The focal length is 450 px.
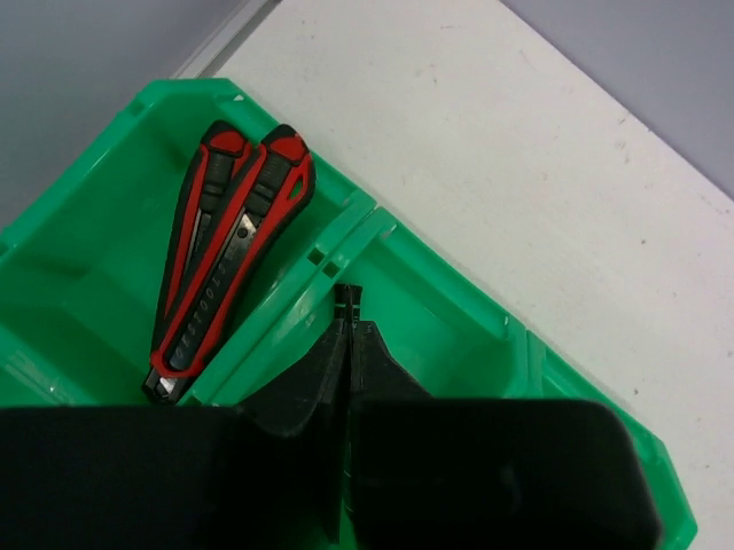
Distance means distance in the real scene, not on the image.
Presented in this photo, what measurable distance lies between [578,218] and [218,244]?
0.802ft

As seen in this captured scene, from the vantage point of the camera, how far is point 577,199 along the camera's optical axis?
31.9 cm

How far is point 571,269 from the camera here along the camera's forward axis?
0.315 metres

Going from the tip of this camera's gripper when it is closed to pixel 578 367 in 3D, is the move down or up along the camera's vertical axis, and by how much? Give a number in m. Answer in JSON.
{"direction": "down", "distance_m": 0.044}

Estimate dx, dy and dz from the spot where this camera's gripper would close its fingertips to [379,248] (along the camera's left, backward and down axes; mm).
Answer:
(-11, -116, -36)

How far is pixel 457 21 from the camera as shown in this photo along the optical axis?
0.317m

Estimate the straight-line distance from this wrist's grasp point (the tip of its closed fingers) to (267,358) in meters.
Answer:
0.076

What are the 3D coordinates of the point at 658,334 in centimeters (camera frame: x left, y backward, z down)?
(-20.7, -31.9, 3.8)

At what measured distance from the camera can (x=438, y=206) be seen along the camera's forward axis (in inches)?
12.09

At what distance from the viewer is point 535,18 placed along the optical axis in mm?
318

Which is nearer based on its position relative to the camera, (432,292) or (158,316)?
(158,316)

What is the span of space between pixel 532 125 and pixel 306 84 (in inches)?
6.36

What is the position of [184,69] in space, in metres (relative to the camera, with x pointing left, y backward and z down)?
(0.133, -0.317, -0.151)

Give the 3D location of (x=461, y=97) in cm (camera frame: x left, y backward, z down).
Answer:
(-6.4, -31.4, -12.9)

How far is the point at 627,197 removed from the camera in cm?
32.3

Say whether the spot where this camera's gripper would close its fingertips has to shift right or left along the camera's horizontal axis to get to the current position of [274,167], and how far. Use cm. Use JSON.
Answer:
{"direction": "left", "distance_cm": 4.4}

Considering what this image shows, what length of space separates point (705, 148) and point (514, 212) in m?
0.145

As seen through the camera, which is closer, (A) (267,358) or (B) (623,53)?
(A) (267,358)

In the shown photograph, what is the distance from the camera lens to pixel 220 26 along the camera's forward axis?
0.321 metres

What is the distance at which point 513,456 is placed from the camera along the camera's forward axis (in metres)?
0.032

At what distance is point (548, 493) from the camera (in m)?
0.030

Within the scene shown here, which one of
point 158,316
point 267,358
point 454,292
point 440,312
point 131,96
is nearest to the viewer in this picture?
point 267,358

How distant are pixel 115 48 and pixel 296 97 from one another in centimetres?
11.2

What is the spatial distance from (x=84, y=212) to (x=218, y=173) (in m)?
0.068

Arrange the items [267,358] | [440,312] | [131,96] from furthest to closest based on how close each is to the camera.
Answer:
[131,96] → [440,312] → [267,358]

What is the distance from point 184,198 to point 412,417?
0.772ft

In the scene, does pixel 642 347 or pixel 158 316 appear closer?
pixel 158 316
